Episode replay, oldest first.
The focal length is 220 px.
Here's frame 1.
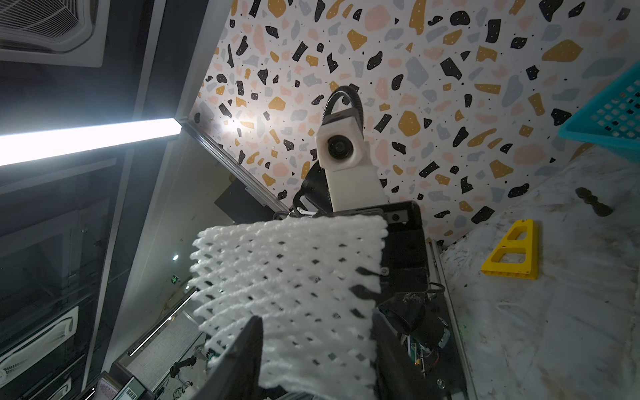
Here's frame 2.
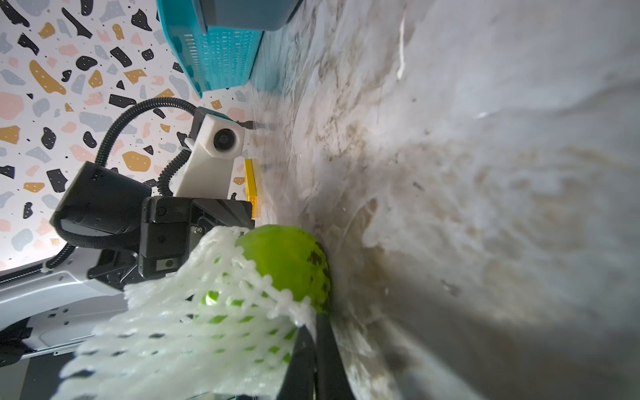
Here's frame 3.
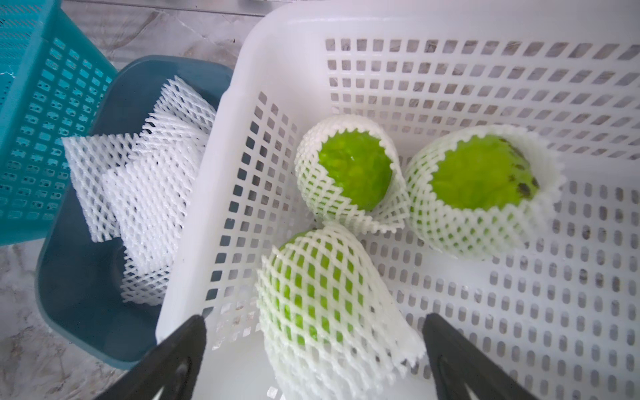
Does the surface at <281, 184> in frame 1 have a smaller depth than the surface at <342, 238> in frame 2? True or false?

False.

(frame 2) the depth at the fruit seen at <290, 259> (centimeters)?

Approx. 11.0 centimeters.

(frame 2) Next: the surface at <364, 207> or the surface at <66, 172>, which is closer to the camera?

The surface at <364, 207>.

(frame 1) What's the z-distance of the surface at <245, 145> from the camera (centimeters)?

Approx. 82.2 centimeters.

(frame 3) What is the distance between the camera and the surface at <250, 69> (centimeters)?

Approx. 14.1 centimeters.

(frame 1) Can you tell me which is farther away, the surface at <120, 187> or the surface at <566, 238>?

The surface at <120, 187>.

